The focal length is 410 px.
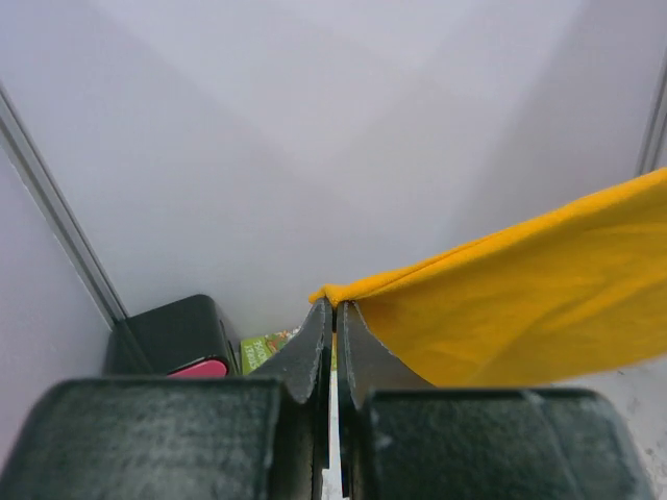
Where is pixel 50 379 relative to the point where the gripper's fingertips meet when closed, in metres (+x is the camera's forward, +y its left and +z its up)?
(0.402, 0.392, -0.156)

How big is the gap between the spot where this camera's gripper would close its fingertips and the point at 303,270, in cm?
71.2

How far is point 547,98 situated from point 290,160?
52.6cm

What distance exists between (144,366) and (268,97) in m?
0.49

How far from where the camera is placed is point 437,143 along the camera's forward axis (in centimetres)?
79.2

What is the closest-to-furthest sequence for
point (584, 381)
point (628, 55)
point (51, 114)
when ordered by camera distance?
1. point (51, 114)
2. point (584, 381)
3. point (628, 55)

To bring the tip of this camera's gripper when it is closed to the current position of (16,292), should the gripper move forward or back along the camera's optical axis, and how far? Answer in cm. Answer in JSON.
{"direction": "forward", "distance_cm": 38.1}

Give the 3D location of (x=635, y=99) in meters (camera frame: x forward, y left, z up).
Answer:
(0.859, -0.629, 0.324)

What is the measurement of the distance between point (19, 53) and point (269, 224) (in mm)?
443

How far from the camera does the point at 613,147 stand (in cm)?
90.5

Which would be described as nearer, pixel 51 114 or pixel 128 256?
pixel 51 114

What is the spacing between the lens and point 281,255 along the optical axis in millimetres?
826

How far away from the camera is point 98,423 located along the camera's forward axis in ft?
0.10

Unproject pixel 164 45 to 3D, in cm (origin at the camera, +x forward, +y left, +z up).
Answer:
(60.2, 26.0, 30.7)

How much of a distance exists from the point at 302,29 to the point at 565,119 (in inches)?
22.31

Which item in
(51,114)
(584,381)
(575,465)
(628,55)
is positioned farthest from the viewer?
(628,55)

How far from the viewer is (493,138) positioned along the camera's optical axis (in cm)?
81.7

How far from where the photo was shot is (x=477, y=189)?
0.87 metres

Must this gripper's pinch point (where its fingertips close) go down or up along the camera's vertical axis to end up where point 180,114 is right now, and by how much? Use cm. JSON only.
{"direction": "up", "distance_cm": 24.0}

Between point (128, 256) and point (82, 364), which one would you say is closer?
point (82, 364)

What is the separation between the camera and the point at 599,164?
0.92m

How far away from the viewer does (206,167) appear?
0.70 m

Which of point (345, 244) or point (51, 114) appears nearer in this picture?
point (51, 114)

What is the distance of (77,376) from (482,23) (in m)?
0.88

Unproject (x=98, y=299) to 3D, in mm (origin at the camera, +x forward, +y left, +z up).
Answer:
(742, 441, -87)

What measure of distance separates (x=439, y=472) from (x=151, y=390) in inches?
0.93

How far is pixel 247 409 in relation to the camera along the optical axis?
3.2 centimetres
